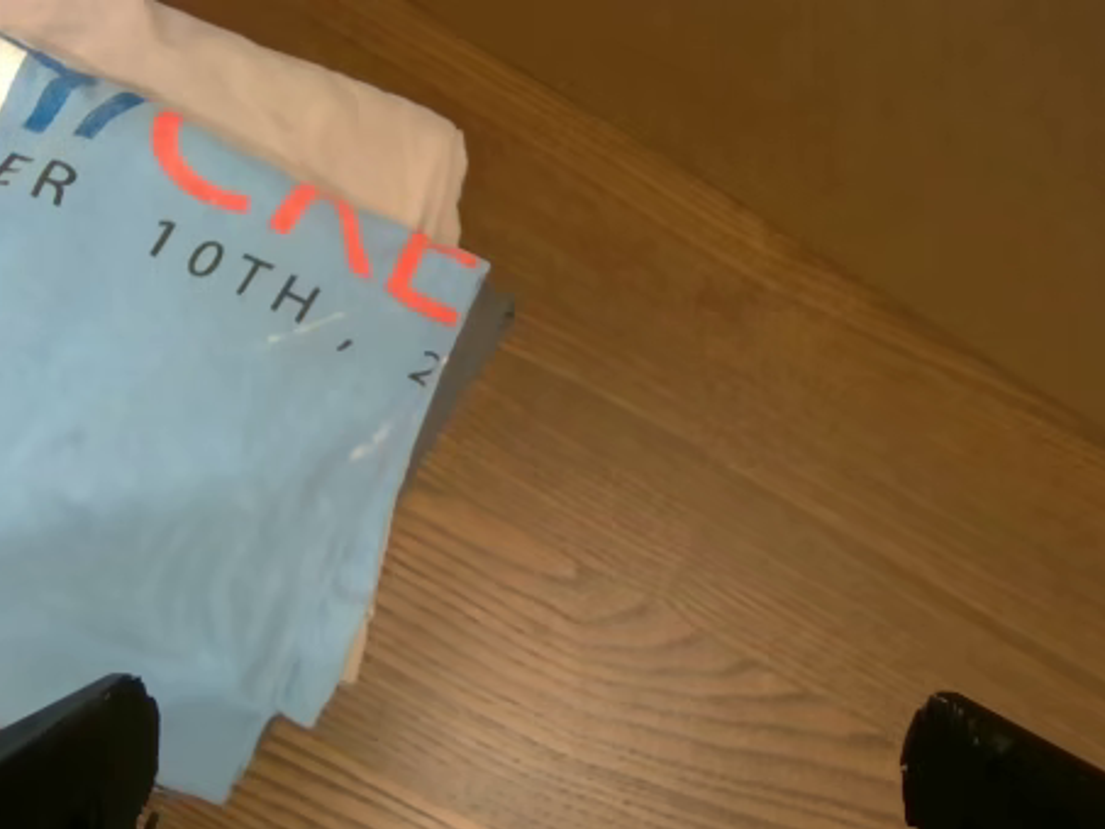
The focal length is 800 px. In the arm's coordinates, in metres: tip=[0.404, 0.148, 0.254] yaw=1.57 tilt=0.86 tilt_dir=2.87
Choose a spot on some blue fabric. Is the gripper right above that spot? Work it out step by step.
Blue fabric: at (81, 452)
Going straight down, the gripper lands at: (345, 734)
Offset right in the picture ~ -0.102 m
Offset up in the picture ~ 0.087 m
Picture right, in the arm's axes = (cos(yaw), sin(yaw)) = (cos(1.57), sin(1.57)) = (0.001, 1.000)
Picture up, in the arm's axes = (-sin(yaw), cos(yaw)) = (-1.000, 0.001)
Move = offset right * picture right + offset up * picture up = -0.102 * (0.001, 1.000) + 0.087 * (-1.000, 0.001) = (-0.087, -0.102) m
New position = tip + move = (0.404, 0.148) + (-0.087, -0.102) = (0.317, 0.046) m
Length of the move = sqrt((-0.087)**2 + (-0.102)**2) = 0.134 m
Lined up (within 0.02 m)? 0.134 >= 0.02, so no
